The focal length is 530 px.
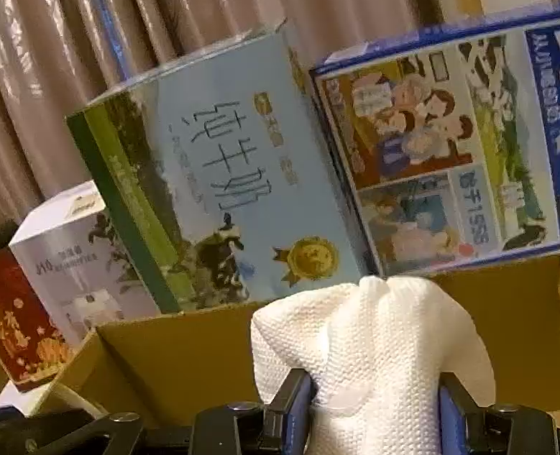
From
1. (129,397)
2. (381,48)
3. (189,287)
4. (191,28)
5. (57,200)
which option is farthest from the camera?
(191,28)

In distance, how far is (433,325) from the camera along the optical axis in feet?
0.444

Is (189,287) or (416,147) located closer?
(416,147)

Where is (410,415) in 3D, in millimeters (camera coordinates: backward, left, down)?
(-115, -29, 43)

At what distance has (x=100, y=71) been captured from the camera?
1411 mm

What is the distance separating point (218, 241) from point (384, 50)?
22.4 centimetres

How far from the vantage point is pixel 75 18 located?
4.403ft

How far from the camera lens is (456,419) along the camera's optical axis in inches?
3.86

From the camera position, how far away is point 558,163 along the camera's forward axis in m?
0.439

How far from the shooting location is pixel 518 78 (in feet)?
1.360

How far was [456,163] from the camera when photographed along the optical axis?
0.463 metres

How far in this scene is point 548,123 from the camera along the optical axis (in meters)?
0.424

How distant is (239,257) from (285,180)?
0.088 m

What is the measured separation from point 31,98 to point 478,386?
1578mm

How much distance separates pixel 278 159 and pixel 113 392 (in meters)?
0.231

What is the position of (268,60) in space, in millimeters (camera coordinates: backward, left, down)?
(-413, 12, -132)

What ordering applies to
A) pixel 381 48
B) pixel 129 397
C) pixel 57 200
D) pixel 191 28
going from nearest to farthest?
pixel 129 397 < pixel 381 48 < pixel 57 200 < pixel 191 28

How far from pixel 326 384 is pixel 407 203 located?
1.254 ft

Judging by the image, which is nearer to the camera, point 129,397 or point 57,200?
point 129,397

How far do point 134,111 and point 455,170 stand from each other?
0.288 m

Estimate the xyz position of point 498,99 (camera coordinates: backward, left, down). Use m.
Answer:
(-0.428, -0.185, -0.113)

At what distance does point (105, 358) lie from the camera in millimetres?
391
